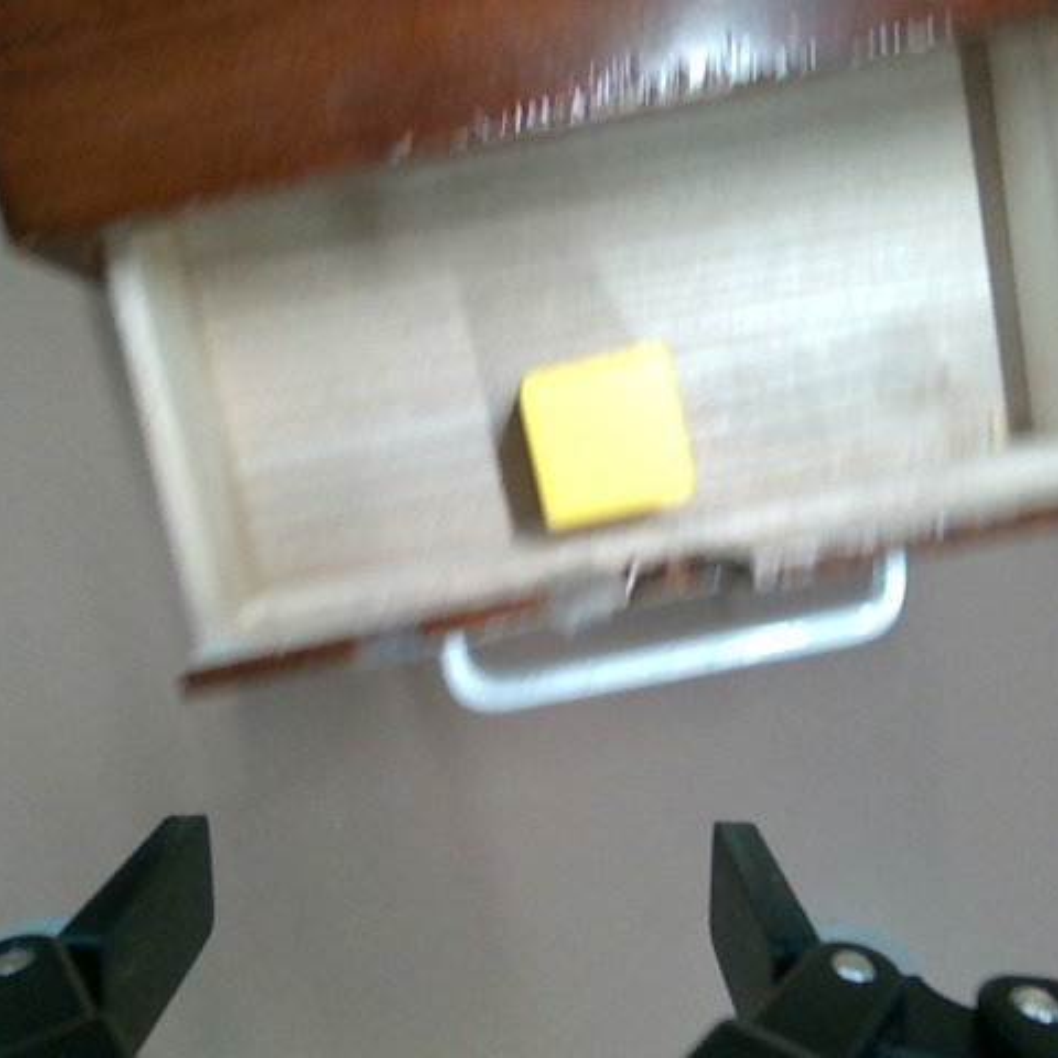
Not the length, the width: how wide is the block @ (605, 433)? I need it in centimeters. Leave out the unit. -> 5.1
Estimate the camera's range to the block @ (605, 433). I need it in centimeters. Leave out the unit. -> 27.7
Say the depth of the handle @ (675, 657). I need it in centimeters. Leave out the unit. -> 34.3
